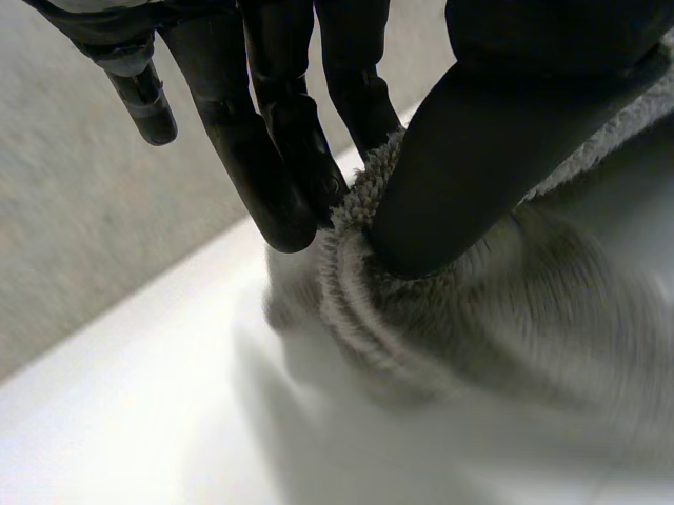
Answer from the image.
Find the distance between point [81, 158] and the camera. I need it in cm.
50.5
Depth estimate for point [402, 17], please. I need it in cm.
66.6
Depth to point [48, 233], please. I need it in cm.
50.6
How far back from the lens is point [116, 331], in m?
0.476
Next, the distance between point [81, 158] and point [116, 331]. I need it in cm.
21.9
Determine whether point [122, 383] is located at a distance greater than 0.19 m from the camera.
Yes
